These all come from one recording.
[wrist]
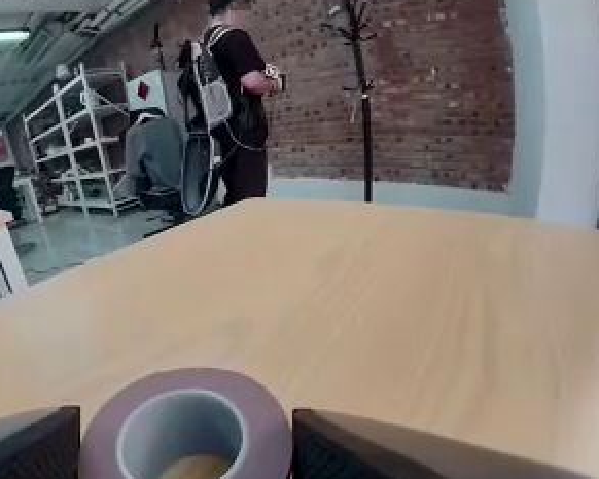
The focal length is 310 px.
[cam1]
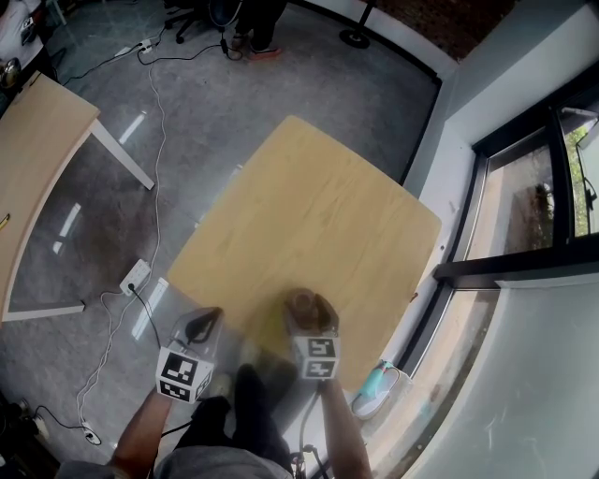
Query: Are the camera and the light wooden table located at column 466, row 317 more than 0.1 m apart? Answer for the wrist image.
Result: yes
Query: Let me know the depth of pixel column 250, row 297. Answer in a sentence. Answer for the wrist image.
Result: In camera coordinates, pixel column 250, row 297 has a depth of 0.25 m.
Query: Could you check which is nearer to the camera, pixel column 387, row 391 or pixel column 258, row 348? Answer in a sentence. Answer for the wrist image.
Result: Of pixel column 387, row 391 and pixel column 258, row 348, the shallower in depth is pixel column 387, row 391.
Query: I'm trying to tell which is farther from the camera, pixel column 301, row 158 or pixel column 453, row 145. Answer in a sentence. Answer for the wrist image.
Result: In terms of distance to the camera, between pixel column 301, row 158 and pixel column 453, row 145 the larger belongs to pixel column 301, row 158.
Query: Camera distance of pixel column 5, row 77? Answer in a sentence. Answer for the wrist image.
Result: Pixel column 5, row 77 appears at a camera distance of 3.44 m.
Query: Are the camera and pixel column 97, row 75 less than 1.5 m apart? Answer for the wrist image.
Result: no
